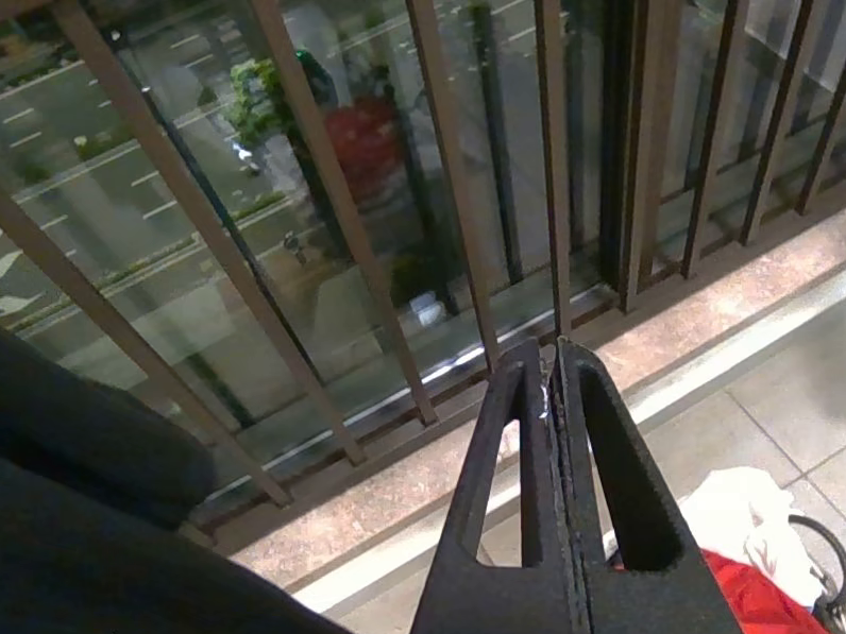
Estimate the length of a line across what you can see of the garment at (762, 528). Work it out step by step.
Physical span ≈ 11.1 cm
Opposite edges: (743, 563), (784, 491)
Span in the image = √((784 − 743)² + (563 − 491)²) = 83 px
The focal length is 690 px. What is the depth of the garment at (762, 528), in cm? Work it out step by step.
Distance from the camera = focal length × physical span / span in the image = 690 × 11.1 / 83 = 92.3 cm
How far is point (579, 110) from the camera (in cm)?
83.2
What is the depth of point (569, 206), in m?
0.948
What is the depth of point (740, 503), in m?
0.929
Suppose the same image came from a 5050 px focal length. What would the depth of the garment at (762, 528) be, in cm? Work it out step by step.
Distance from the camera = focal length × physical span / span in the image = 5050 × 11.1 / 83 = 675.4 cm
